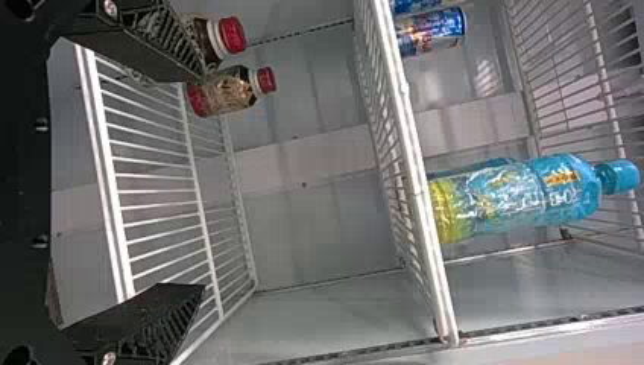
Q: What's the depth of the surface at (584, 271) in this frame?
A: Roughly 41.7 centimetres
Q: What distance is the surface at (392, 285) from the camera at?
A: Roughly 51.7 centimetres
Q: Is it the surface at (409, 155) or the surface at (544, 76) that's farther from the camera?
A: The surface at (544, 76)
Q: Please determine how far apart the surface at (392, 285) and the surface at (620, 19) are.
A: Roughly 61.6 centimetres
Q: From the viewpoint of this shot, is the surface at (242, 236) under 140 centimetres away?
A: Yes
